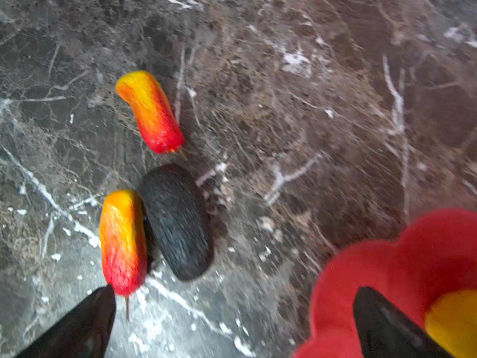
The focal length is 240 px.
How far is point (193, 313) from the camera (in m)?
0.215
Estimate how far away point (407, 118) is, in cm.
24.2
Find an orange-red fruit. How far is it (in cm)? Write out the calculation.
Location: (139, 89)
Edge pixels: (130, 73), (174, 151)
Span in pixels = sqrt((174 - 130)^2 + (151 - 73)^2) = 90 px
Real span: about 7.8 cm
Depth = focal length * real span / span in pixels = 240 * 7.8 / 90 = 20.8 cm
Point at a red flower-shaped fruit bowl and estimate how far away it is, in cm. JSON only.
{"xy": [453, 252], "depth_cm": 19.6}
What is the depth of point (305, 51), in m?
0.253
